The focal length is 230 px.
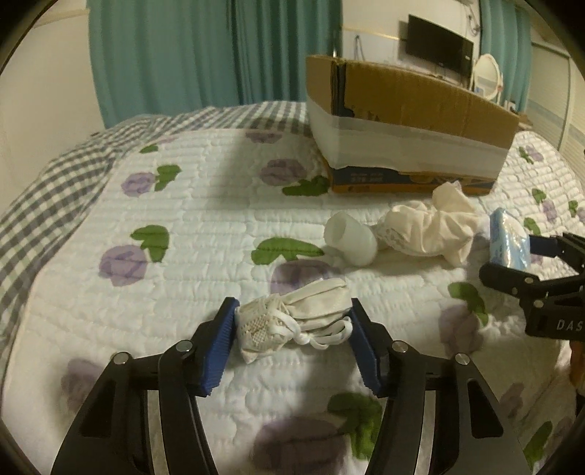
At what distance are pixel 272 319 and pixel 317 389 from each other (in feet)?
0.14

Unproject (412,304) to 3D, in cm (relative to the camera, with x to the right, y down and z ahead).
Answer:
(7.8, 3.7, 12.5)

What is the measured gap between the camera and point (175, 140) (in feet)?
0.79

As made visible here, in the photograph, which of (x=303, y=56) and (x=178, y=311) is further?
(x=303, y=56)

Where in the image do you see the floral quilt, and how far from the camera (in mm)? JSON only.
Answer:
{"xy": [205, 227], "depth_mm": 170}

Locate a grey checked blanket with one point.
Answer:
(44, 205)

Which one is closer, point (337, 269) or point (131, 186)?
point (337, 269)

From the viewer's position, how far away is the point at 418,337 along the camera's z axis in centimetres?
10.9

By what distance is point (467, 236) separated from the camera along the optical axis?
12.5cm

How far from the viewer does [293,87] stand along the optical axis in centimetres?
165.4

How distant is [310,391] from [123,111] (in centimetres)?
94.9

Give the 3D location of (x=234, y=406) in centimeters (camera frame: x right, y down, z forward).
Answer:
(-2.6, 7.6, 8.5)

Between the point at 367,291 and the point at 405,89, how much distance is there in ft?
0.47

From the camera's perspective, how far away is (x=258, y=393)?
0.09 meters

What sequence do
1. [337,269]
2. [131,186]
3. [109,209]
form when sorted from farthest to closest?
[131,186]
[109,209]
[337,269]

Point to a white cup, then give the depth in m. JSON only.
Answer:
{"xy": [351, 241], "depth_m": 0.127}

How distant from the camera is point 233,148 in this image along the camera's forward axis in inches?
9.19

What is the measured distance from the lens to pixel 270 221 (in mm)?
176

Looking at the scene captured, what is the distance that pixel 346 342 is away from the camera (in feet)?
0.35

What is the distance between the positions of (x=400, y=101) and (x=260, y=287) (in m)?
0.16
